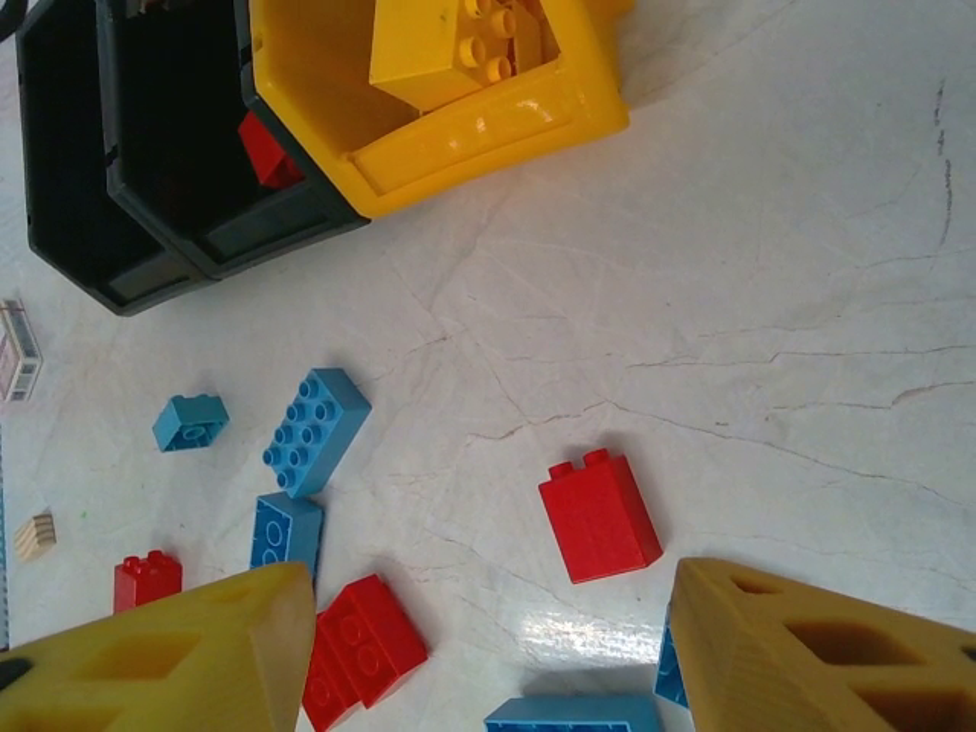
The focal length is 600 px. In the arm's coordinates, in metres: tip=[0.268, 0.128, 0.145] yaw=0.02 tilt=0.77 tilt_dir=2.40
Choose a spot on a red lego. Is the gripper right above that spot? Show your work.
Red lego: at (595, 504)
Where the gripper would land: (716, 482)
Error right in the picture ≈ -0.038 m
Error up in the picture ≈ -0.009 m
Picture right, in the arm's axes = (cos(yaw), sin(yaw)) = (cos(0.02), sin(0.02)) = (1.000, 0.020)
Picture up, in the arm's axes = (-sin(yaw), cos(yaw)) = (-0.020, 1.000)
Move = error right × picture right + error up × picture up = -0.038 × (1.000, 0.020) + (-0.009) × (-0.020, 1.000) = (-0.038, -0.010) m
Goal = tip + move = (0.268, 0.128) + (-0.038, -0.010) = (0.230, 0.118) m
Length of the move = √((-0.038)² + (-0.010)²) = 0.039 m
Lined up (within 0.02 m)? 0.039 ≥ 0.02, so no
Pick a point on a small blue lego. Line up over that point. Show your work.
Small blue lego: at (191, 423)
Where the gripper would land: (716, 482)
Error right in the picture ≈ -0.296 m
Error up in the picture ≈ 0.016 m
Picture right, in the arm's axes = (cos(yaw), sin(yaw)) = (cos(0.02), sin(0.02)) = (1.000, 0.020)
Picture up, in the arm's axes = (-sin(yaw), cos(yaw)) = (-0.020, 1.000)
Move = error right × picture right + error up × picture up = -0.296 × (1.000, 0.020) + 0.016 × (-0.020, 1.000) = (-0.296, 0.010) m
Goal = tip + move = (0.268, 0.128) + (-0.296, 0.010) = (-0.028, 0.138) m
Length of the move = √((-0.296)² + 0.010²) = 0.296 m
Lined up before the move (within 0.02 m)? 0.296 ≥ 0.02, so no
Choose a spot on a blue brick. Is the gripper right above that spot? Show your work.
Blue brick: at (285, 522)
Where the gripper would land: (716, 482)
Error right in the picture ≈ -0.217 m
Error up in the picture ≈ -0.036 m
Picture right, in the arm's axes = (cos(yaw), sin(yaw)) = (cos(0.02), sin(0.02)) = (1.000, 0.020)
Picture up, in the arm's axes = (-sin(yaw), cos(yaw)) = (-0.020, 1.000)
Move = error right × picture right + error up × picture up = -0.217 × (1.000, 0.020) + (-0.036) × (-0.020, 1.000) = (-0.216, -0.040) m
Goal = tip + move = (0.268, 0.128) + (-0.216, -0.040) = (0.052, 0.088) m
Length of the move = √((-0.216)² + (-0.040)²) = 0.220 m
Lined up (within 0.02 m)? 0.220 ≥ 0.02, so no
